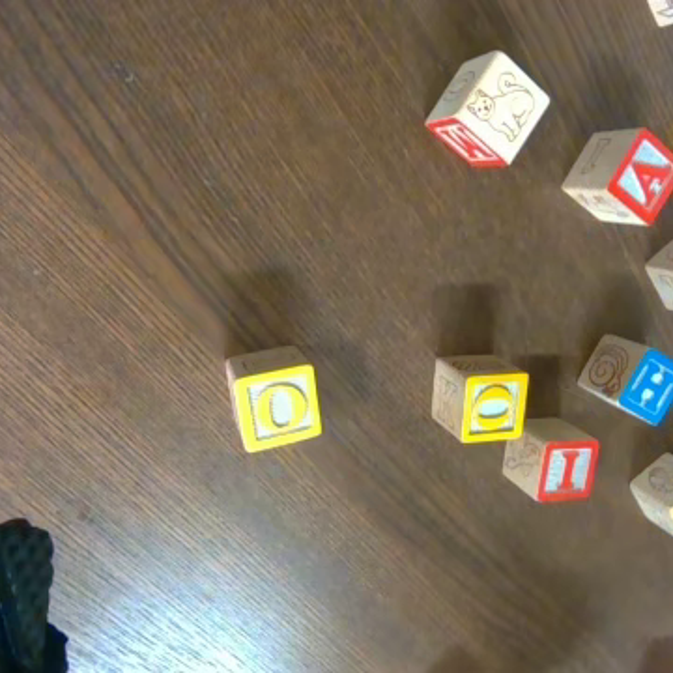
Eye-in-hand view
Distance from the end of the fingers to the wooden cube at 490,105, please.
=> 0.188 m
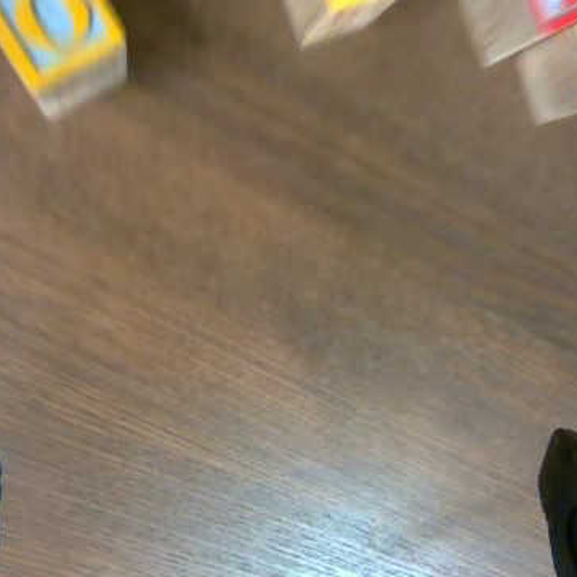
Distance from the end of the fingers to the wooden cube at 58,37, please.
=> 0.122 m
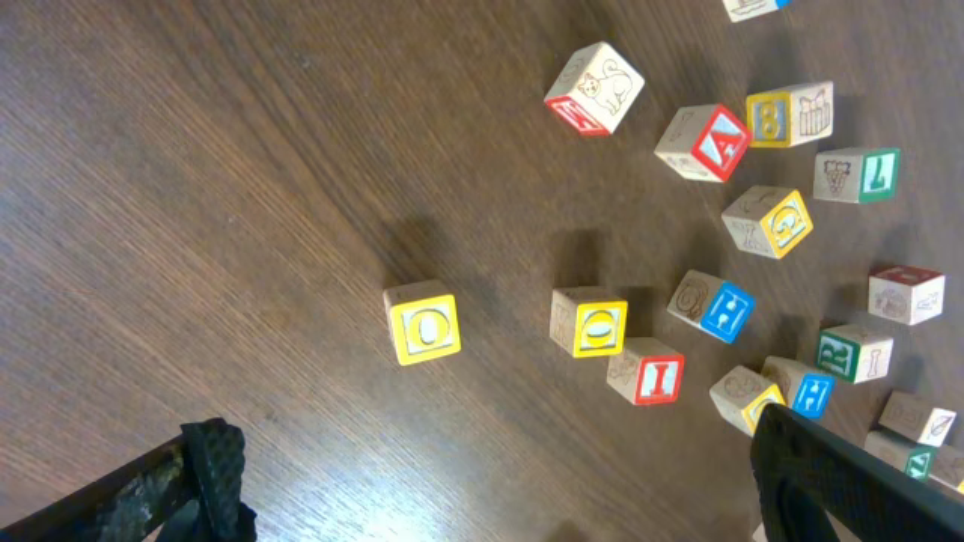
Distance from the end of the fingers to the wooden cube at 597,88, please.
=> 0.187 m
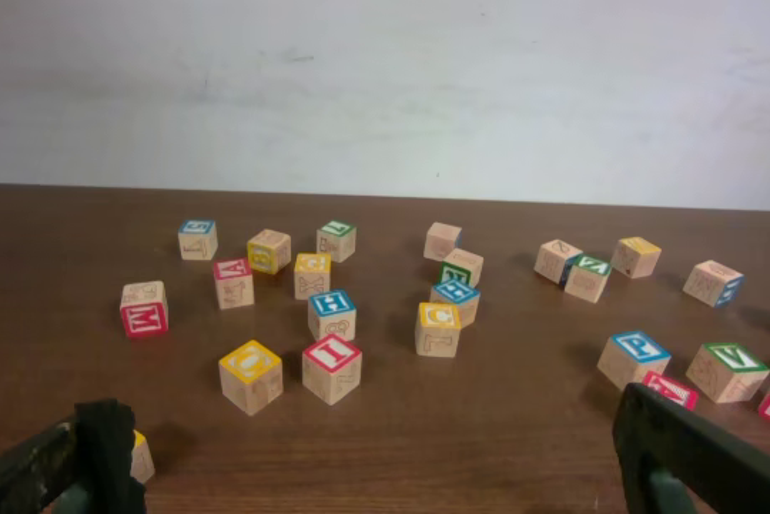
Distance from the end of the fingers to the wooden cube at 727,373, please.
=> 0.355 m
